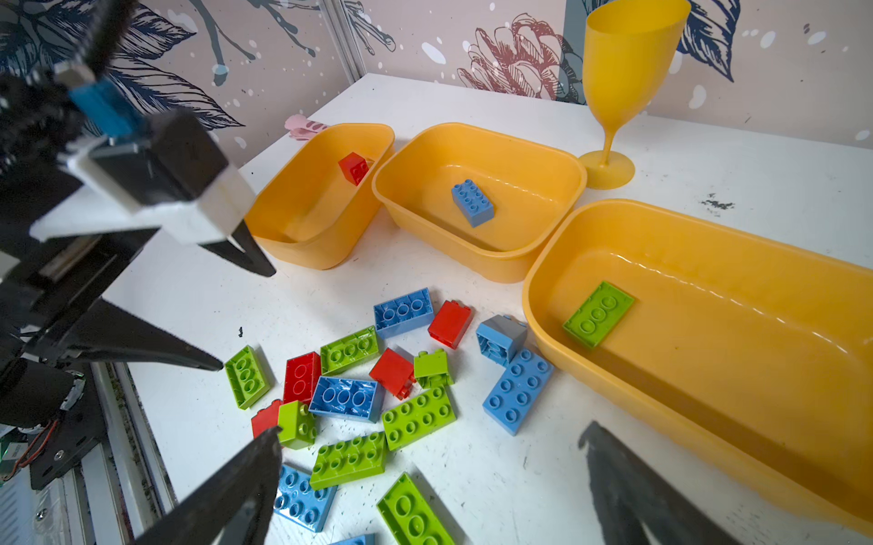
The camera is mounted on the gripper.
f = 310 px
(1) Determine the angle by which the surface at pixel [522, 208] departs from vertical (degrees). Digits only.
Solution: 89
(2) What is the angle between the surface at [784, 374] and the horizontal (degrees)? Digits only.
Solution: 3
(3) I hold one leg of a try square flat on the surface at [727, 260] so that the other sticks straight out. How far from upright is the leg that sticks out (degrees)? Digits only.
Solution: 84
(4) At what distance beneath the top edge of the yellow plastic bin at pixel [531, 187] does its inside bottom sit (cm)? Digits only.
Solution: 6.2
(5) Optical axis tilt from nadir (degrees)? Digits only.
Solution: 38
